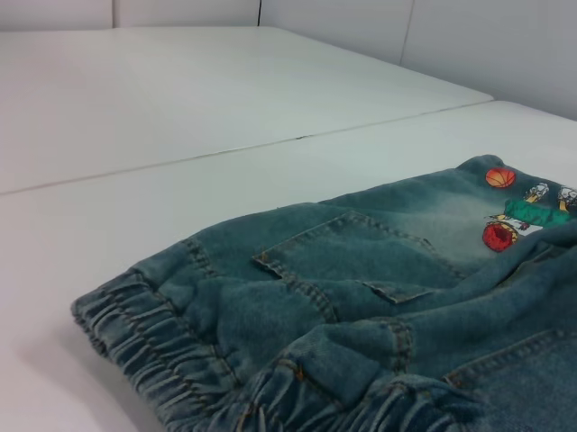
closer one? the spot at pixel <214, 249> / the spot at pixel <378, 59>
The nearer one is the spot at pixel <214, 249>.

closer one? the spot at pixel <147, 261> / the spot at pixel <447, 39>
The nearer one is the spot at pixel <147, 261>.

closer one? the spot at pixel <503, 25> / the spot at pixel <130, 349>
The nearer one is the spot at pixel <130, 349>.

